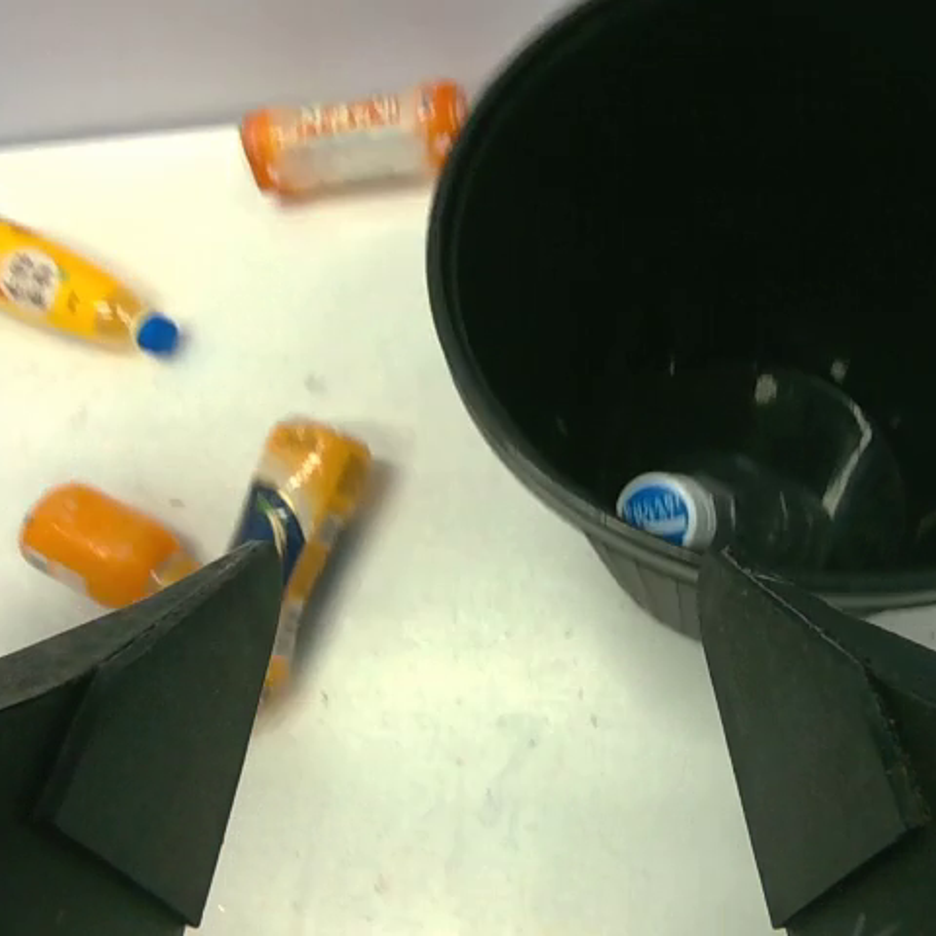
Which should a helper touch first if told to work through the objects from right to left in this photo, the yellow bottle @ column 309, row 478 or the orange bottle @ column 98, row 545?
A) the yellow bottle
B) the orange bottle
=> A) the yellow bottle
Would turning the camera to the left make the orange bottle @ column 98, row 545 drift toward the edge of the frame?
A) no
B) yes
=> A) no
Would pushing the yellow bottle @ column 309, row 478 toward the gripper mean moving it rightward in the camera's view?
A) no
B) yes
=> B) yes
